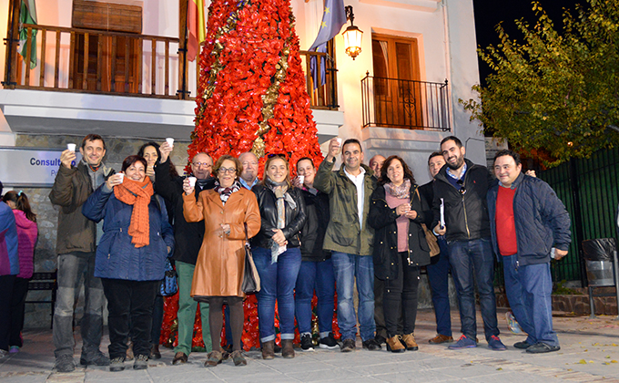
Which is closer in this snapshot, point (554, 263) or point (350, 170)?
point (350, 170)

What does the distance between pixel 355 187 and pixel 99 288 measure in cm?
247

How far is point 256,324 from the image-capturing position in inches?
191

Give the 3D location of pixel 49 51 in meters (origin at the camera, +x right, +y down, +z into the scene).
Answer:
(-4.78, -2.57, 9.24)

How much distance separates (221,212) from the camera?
4.20 meters

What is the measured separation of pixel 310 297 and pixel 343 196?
1.01 meters

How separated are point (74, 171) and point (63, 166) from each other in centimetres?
10

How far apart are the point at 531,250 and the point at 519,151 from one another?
941 centimetres

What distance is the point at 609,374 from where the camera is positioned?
332 cm

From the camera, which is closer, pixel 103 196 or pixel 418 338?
pixel 103 196

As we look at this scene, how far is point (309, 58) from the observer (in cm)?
1001

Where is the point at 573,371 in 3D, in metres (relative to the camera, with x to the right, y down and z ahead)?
(1.81, 1.23, 3.44)

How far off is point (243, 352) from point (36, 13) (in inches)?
319

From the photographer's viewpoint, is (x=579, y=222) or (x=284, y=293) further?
(x=579, y=222)

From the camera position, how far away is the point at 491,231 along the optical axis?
15.5 feet

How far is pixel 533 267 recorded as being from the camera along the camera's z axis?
4.45 m

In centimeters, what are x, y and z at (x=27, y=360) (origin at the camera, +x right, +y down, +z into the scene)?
(-268, 161, 478)

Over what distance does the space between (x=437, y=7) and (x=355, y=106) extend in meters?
3.38

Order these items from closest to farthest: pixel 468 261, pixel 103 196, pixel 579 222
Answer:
pixel 103 196 → pixel 468 261 → pixel 579 222

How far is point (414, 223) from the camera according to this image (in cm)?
473

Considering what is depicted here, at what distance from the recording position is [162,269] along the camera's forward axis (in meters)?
4.16

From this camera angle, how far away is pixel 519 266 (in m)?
4.51

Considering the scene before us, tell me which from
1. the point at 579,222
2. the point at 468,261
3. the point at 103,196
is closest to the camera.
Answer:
the point at 103,196
